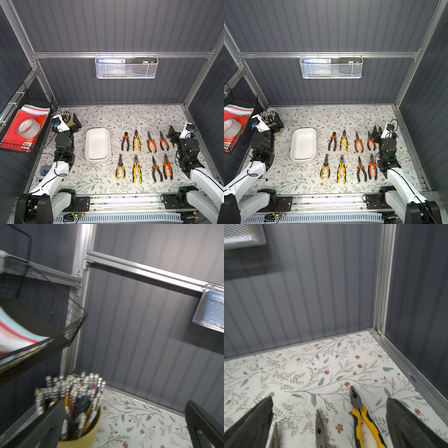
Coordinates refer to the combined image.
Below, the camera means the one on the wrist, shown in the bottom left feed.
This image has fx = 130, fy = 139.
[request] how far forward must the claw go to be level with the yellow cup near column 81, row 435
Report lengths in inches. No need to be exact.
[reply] ~2in.
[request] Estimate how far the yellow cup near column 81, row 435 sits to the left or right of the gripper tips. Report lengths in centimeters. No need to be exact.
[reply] 7cm to the left.
